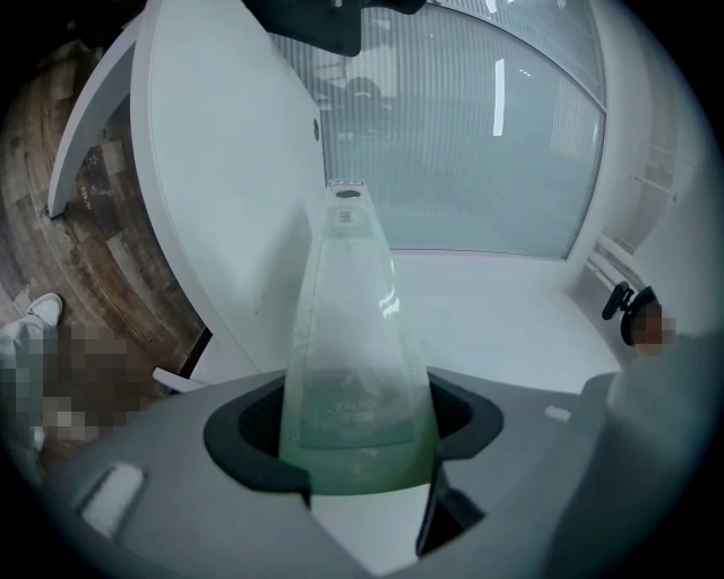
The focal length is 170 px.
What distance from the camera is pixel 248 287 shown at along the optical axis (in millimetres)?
167

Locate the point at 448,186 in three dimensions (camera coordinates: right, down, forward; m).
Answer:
(0.352, -0.398, 0.579)

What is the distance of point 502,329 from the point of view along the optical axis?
2.381ft

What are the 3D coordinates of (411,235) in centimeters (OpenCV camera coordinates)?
(22.4, -22.0, 71.7)

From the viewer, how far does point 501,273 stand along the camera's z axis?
32.97 inches

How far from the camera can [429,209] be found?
2.116 feet

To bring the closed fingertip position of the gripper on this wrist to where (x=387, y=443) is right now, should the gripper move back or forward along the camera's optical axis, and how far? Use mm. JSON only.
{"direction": "back", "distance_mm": 43}

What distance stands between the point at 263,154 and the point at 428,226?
0.674 metres

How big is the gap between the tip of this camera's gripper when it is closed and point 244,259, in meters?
0.162

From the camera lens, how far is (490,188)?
0.567 metres

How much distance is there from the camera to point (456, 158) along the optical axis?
0.511 metres

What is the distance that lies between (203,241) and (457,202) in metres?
0.804

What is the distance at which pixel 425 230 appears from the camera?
701 millimetres

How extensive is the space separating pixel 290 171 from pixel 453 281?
89.7cm

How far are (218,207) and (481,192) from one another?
857mm

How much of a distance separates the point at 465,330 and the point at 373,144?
89.1 centimetres

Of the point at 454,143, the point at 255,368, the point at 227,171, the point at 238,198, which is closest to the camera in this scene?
the point at 227,171

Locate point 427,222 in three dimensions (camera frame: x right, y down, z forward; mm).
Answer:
(285, -272, 678)

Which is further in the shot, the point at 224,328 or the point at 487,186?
the point at 487,186

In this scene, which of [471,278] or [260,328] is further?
[471,278]

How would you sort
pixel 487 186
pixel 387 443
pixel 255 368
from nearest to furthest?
pixel 387 443
pixel 255 368
pixel 487 186

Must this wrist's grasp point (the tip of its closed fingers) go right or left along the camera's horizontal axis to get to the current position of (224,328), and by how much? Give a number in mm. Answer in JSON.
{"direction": "left", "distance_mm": 133}

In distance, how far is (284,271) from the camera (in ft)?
0.846

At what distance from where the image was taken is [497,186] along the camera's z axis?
21.93 inches

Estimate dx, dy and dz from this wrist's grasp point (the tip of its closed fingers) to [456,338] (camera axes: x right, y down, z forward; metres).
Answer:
(0.438, 0.194, 0.602)

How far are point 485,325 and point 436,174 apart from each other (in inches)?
29.74

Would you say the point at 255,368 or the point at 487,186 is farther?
the point at 487,186
